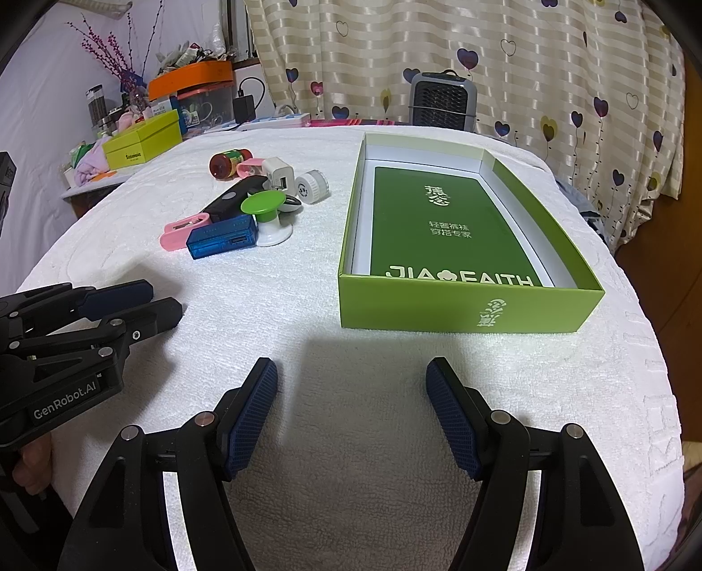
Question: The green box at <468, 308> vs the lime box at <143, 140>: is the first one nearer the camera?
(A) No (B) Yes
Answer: (B) Yes

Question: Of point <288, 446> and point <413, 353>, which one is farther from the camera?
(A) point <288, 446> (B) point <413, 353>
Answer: (B) point <413, 353>

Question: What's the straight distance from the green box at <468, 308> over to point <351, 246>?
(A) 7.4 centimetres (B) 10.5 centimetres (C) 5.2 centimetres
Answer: (A) 7.4 centimetres

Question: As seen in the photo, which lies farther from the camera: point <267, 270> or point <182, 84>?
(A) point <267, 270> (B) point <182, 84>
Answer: (B) point <182, 84>

